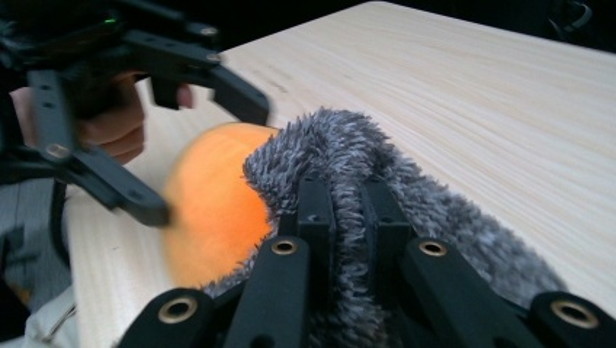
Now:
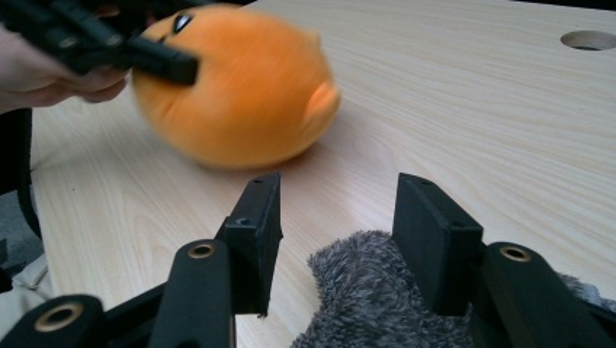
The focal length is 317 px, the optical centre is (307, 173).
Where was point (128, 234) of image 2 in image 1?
hidden
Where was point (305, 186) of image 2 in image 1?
hidden
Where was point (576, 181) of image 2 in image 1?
out of view
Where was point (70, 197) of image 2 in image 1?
[111, 260]
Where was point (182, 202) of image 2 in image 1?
hidden
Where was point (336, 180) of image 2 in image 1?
hidden
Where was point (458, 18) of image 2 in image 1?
[561, 73]
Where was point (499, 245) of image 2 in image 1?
on the gripper
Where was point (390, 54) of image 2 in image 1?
[485, 112]
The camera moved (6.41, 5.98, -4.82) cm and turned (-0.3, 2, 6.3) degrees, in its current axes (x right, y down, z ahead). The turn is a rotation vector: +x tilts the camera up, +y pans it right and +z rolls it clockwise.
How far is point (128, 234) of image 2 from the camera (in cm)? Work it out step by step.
Match in image 1: hidden, so can't triangulate
Depth: about 24.0 cm
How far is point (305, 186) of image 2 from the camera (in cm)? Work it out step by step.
Match in image 1: hidden, so can't triangulate
Depth: about 24.5 cm
